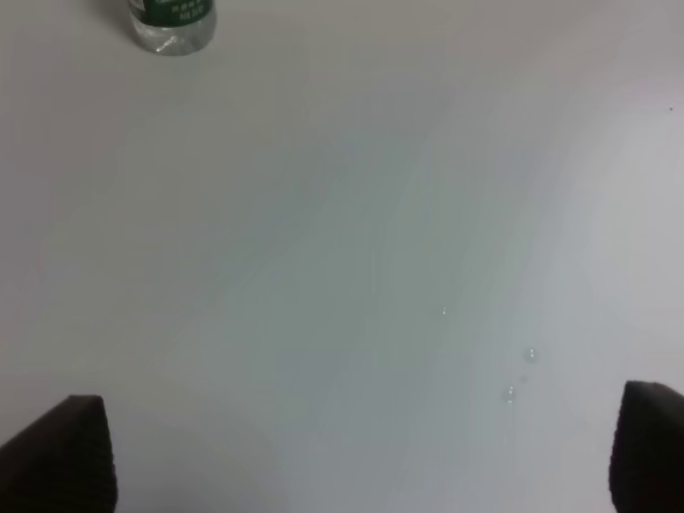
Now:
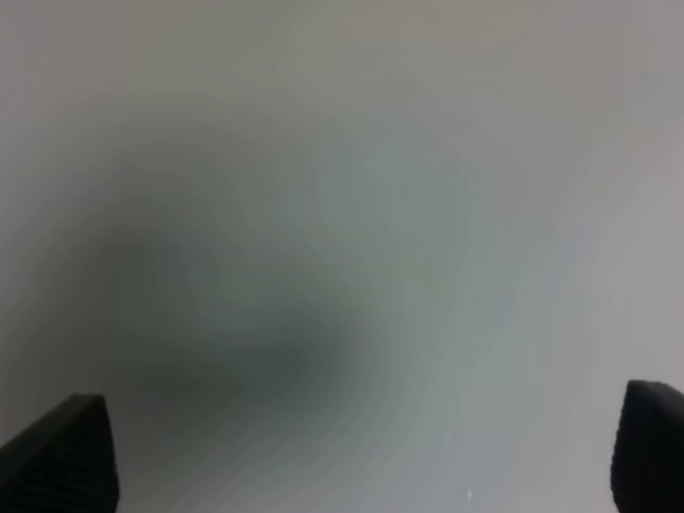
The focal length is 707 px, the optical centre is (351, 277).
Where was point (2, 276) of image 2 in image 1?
[30, 199]
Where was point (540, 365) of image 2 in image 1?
[395, 244]
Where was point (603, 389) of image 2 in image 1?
[435, 256]
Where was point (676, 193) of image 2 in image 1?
[475, 153]
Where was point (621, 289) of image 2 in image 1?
[444, 202]
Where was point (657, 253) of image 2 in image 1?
[465, 183]
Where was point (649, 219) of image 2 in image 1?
[460, 166]
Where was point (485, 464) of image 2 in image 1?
[362, 299]
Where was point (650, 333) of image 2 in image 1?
[463, 225]
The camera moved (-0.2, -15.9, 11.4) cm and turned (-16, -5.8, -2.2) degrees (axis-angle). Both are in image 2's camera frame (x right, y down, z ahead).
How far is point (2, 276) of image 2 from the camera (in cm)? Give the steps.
Same point in image 1: (30, 199)
Lens distortion: small
With the camera's turn undone = (30, 199) rotated by (16, 5.8, 2.2) degrees = (100, -17)
Parallax in y = -17 - 276 = -293 px
Pixels from centre = -17 - 277 = -294 px
Depth = (focal length * move down - pixels from centre * move ahead) / parallax = (707 * (-15.9) - (-294) * 11.4) / (-293) = (-11241.3 - (-3351.6)) / (-293) = -7889.7 / (-293) = 26.9 cm
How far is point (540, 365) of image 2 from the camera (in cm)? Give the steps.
Same point in image 1: (395, 244)
Lens distortion: small
With the camera's turn undone = (395, 244) rotated by (16, 5.8, 2.2) degrees = (478, 40)
Parallax in y = 40 - 365 = -325 px
Pixels from centre = 40 - 277 = -237 px
Depth = (focal length * move down - pixels from centre * move ahead) / parallax = (707 * (-15.9) - (-237) * 11.4) / (-325) = (-11241.3 - (-2701.8)) / (-325) = -8539.5 / (-325) = 26.3 cm
